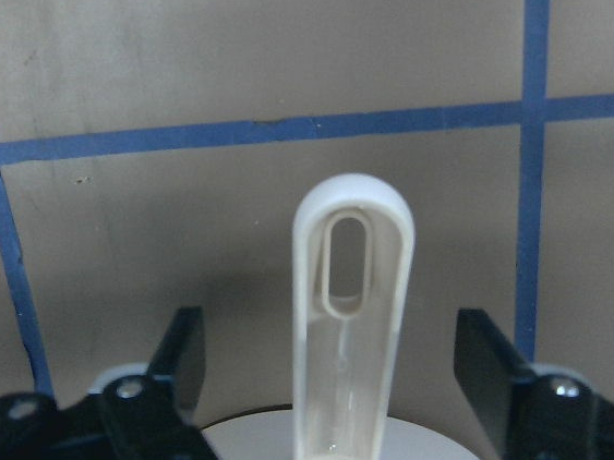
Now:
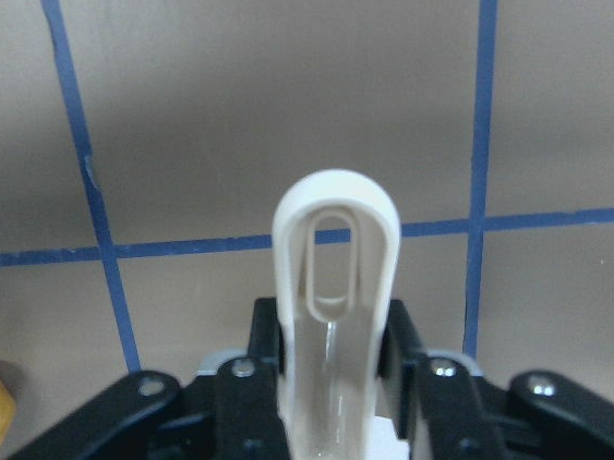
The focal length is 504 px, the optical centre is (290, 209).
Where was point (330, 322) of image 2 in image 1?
moved
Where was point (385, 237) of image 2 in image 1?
moved
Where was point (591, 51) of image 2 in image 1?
out of view
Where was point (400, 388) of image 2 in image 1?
on the gripper
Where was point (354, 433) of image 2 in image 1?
moved
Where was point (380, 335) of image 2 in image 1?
moved
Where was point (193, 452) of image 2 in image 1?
on the gripper
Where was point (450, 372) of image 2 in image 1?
on the gripper
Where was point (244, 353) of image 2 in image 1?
on the gripper
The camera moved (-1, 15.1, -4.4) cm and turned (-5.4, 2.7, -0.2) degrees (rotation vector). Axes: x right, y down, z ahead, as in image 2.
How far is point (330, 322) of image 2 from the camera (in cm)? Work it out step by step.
In image 1: it moved, so can't triangulate
Depth by eye: about 15.9 cm
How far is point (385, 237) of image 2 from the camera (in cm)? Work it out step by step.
In image 1: it moved, so can't triangulate
Depth by eye: about 13.3 cm
